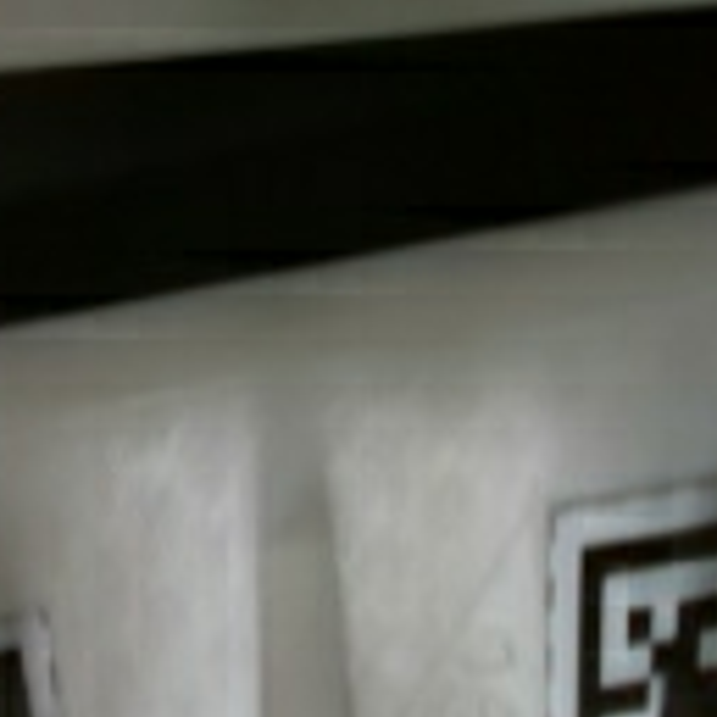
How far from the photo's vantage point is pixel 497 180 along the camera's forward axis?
0.296ft

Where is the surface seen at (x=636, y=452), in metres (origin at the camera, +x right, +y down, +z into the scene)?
(0.026, 0.005, 0.087)

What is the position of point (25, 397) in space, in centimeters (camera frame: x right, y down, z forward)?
(-3.1, 0.2, 8.0)

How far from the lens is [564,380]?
8.4 cm

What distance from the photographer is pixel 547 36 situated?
0.285ft

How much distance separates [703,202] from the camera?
0.296 feet

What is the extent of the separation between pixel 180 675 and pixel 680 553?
0.050 metres

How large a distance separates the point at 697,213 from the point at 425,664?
0.036 m

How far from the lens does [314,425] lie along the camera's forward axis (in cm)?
8.2

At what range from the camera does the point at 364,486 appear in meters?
0.085

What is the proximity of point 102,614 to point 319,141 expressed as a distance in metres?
0.034

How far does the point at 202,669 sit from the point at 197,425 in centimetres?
1.5

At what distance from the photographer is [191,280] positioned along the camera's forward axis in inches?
3.53

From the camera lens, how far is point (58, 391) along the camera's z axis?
3.16 inches

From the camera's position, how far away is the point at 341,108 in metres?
0.087

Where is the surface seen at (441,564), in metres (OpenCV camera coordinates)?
(0.008, 0.011, 0.088)
